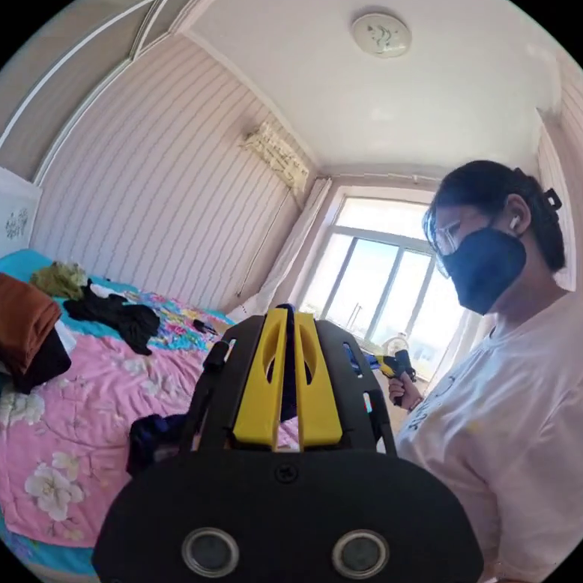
[request] How far into the scene is the black garment at (x=120, y=315), counting from the camera (m)?
[reply] 0.92
[request] Point (x=232, y=191) vs point (x=162, y=254), which is nearer the lens?
[reply] point (x=162, y=254)
[request] what depth is point (x=127, y=188) at
Report lengths in m.
[reply] 1.33
[request] In this picture, how far from the camera is point (x=394, y=335) (m)?
[reply] 1.89
[request] Which has the lower depth value, point (x=320, y=286) or point (x=196, y=355)?
[reply] point (x=196, y=355)
[request] Between the black garment at (x=120, y=315) and point (x=127, y=188), how far is it (m)?
[reply] 1.16
